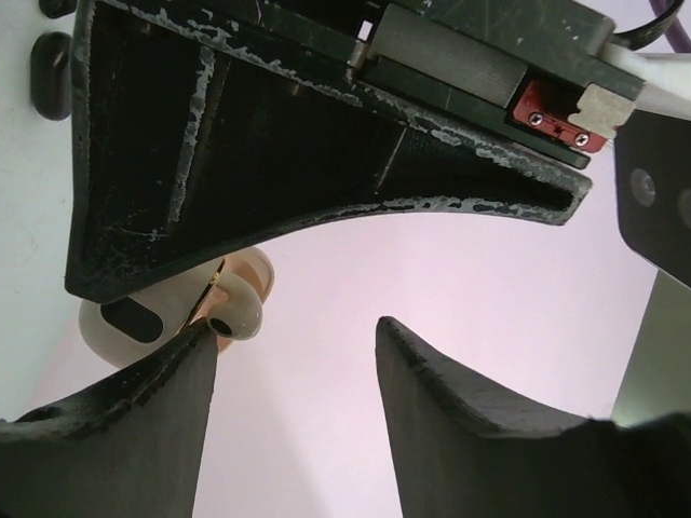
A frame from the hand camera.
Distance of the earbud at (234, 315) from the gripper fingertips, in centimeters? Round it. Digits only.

2

